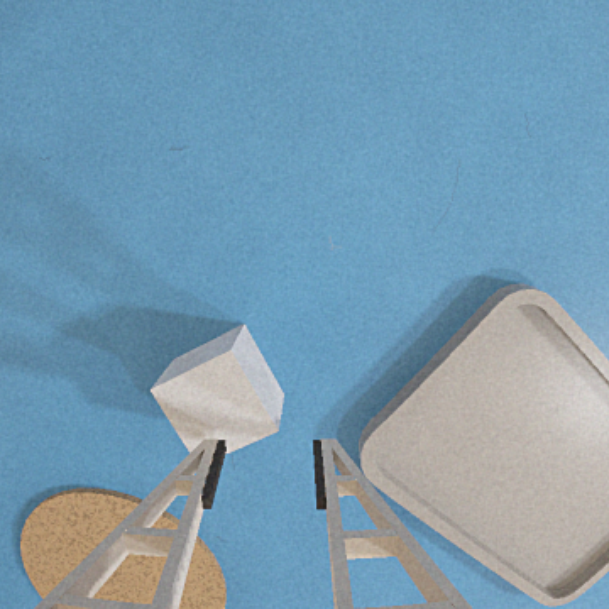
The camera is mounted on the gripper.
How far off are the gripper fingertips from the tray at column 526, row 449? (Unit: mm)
104 mm
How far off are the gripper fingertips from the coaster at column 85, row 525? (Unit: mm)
108 mm
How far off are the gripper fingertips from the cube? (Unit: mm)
22 mm
